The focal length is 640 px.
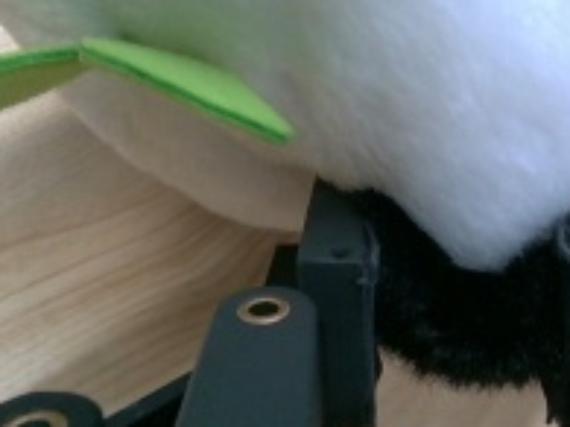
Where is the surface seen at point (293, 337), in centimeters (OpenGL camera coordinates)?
(0.1, -1.3, -6.7)

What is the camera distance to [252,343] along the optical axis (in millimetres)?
67

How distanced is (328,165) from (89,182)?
0.308ft

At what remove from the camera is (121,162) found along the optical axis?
17.0 cm

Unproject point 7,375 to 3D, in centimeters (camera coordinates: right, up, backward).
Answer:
(-5.4, -3.2, -13.6)

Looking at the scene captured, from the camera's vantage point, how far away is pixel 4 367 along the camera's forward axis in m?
0.14

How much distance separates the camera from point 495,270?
84mm

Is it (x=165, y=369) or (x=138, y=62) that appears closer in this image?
(x=138, y=62)

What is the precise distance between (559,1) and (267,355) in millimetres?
56

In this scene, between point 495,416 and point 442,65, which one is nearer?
point 442,65

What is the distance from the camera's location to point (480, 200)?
0.255 feet

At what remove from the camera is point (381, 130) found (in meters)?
0.08

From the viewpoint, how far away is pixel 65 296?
0.483ft

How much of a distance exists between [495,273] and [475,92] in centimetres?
2.7

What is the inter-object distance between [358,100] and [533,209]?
2.7cm

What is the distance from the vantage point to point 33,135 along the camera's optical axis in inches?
6.67

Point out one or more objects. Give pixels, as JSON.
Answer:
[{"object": "green felt leaf", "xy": [51, 83]}]
